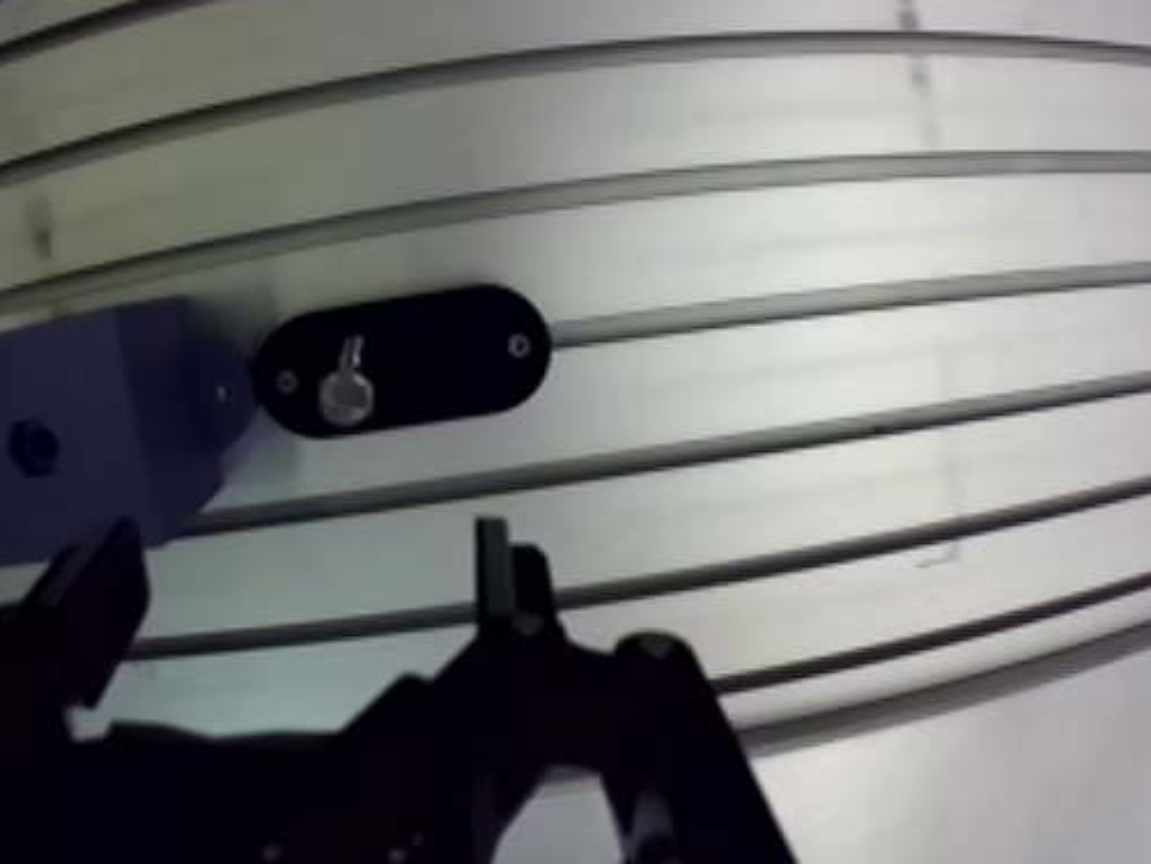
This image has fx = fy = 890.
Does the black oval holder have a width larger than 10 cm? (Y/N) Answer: N.
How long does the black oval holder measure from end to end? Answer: About 10.6 cm.
